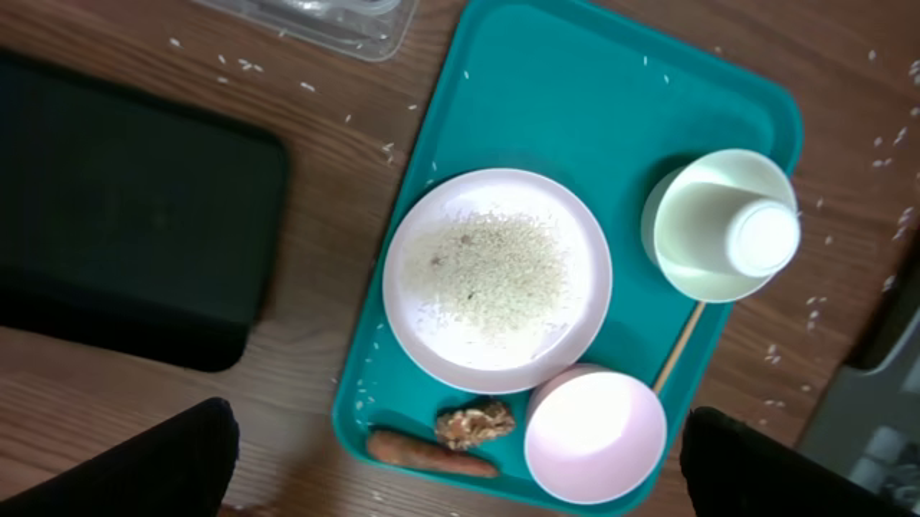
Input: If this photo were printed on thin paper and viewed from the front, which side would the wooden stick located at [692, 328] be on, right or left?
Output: right
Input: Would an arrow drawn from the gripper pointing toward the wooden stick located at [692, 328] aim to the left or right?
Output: right
